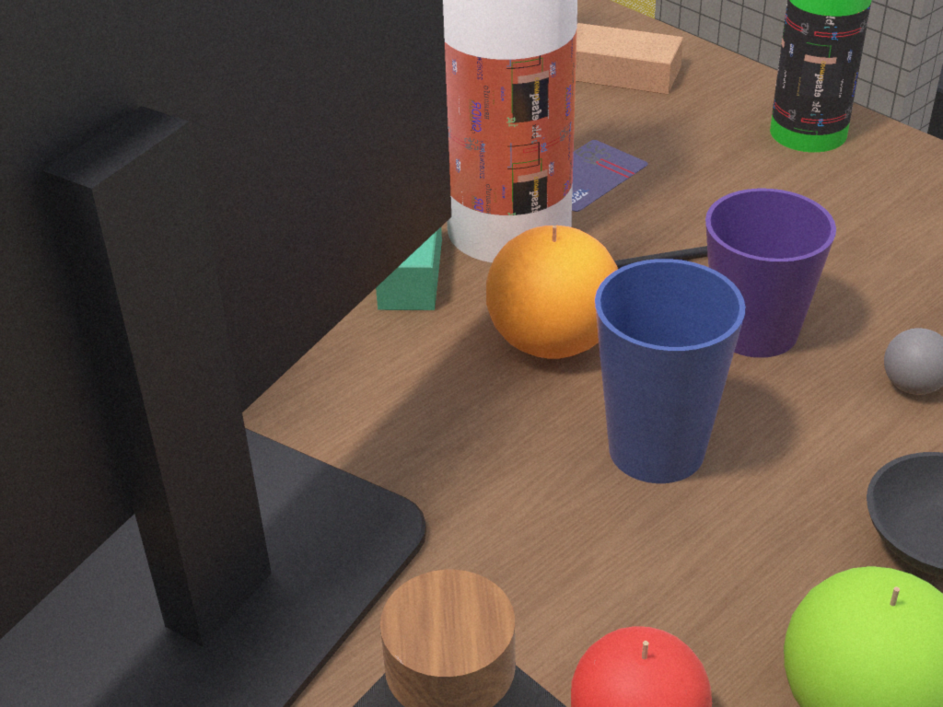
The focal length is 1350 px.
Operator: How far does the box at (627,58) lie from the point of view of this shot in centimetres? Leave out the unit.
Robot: 108.9
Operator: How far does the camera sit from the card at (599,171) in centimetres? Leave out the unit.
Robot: 101.0
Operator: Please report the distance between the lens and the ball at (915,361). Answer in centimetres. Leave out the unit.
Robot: 78.8
